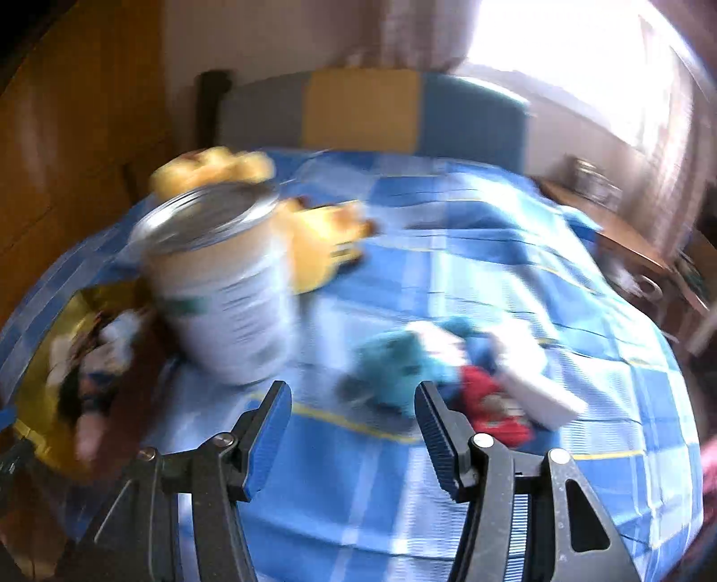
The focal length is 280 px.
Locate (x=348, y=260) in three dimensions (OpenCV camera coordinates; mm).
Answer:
(-6, -72, 377)

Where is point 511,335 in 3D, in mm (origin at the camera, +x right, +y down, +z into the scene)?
(174, 25, 265)

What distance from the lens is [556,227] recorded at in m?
0.526

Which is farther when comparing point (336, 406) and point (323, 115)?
point (323, 115)

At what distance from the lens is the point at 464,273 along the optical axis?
396mm

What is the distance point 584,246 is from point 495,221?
43.2cm

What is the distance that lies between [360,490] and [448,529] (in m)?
0.084

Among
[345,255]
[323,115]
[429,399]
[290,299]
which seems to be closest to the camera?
[429,399]

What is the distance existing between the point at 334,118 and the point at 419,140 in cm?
28.6

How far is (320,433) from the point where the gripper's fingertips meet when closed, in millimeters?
126

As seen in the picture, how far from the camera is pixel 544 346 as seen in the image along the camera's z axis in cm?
29.6

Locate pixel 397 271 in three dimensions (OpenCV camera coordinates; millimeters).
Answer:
(65, -60, 394)

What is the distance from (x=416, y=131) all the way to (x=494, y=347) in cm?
74.7

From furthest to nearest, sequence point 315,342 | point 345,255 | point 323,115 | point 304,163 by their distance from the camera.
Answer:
1. point 323,115
2. point 304,163
3. point 345,255
4. point 315,342

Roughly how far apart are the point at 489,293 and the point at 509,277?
0.207 ft

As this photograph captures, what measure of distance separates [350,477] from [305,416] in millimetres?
70

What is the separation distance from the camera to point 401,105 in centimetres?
67.5

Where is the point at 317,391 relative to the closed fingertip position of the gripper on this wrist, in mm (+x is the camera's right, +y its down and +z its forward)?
(-36, 41, 129)

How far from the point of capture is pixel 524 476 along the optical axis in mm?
60

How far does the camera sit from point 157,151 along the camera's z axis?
976 mm

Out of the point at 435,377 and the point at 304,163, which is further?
the point at 304,163

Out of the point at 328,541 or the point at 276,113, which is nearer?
the point at 328,541

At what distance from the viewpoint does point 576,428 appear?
21.7 centimetres

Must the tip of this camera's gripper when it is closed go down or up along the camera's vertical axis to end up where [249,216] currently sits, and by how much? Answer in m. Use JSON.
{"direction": "up", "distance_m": 0.101}

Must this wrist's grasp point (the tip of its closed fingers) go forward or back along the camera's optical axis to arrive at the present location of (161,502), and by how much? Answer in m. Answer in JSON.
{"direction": "back", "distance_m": 0.080}

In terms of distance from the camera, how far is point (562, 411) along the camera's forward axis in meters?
0.193

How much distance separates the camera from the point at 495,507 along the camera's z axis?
1.84 inches
